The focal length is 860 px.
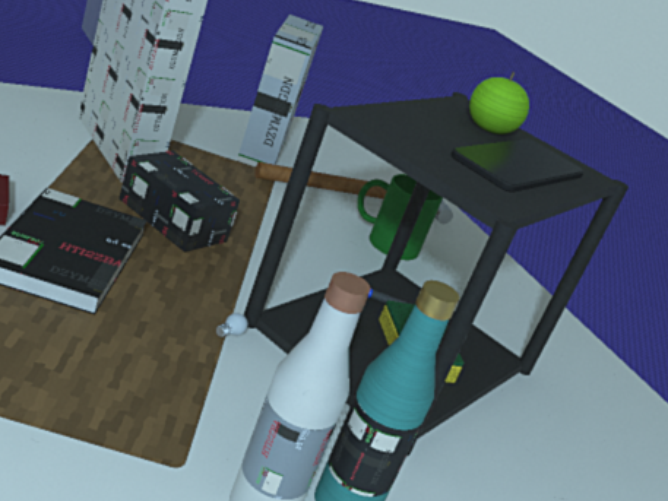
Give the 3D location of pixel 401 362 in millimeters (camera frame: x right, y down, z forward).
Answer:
(53, 89, 687)

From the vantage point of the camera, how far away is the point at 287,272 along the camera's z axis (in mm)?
1089

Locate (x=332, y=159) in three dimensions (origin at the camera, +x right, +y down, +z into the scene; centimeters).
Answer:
(-0.3, -15.3, 145.7)

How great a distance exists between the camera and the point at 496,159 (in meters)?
0.85

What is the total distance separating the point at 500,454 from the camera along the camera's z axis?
2.987 ft

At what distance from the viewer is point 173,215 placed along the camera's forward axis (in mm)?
1050

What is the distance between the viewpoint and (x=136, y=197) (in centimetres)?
108.7

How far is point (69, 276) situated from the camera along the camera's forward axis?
0.90 meters

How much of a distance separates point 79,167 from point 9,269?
304 millimetres

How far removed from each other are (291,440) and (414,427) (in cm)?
10.4

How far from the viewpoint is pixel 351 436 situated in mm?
721

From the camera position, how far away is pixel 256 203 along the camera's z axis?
122.5 centimetres

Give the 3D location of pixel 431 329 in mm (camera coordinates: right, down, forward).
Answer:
(76, 61, 673)

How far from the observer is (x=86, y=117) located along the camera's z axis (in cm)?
125.0

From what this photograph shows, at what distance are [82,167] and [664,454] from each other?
0.81 meters

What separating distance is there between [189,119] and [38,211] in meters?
0.47

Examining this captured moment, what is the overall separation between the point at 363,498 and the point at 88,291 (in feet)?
1.16
